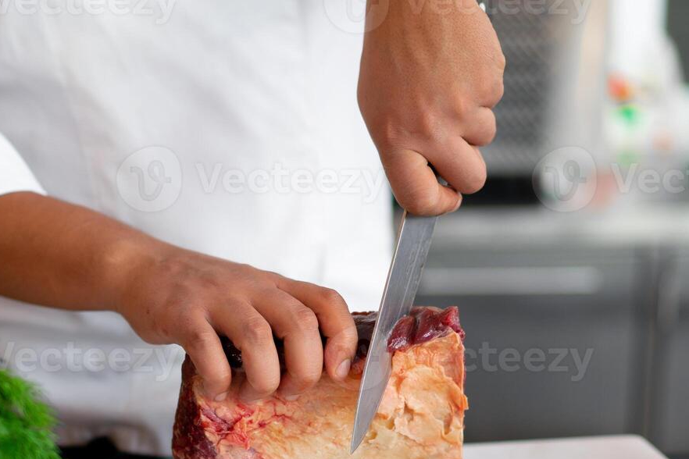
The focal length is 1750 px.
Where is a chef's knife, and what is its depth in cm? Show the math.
Position in the image: (390, 314)
Endpoints: (354, 450), (421, 217)
Apparent size = √((421 - 354)² + (450 - 217)²) = 242 px
Actual size ≈ 14.7 cm
Distance = focal length × actual size / apparent size = 1750 × 14.7 / 242 = 106.3 cm
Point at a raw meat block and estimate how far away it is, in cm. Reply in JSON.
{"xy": [318, 442], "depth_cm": 110.5}
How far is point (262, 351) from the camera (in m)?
1.042
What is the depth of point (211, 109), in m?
1.339
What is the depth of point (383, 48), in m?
1.092
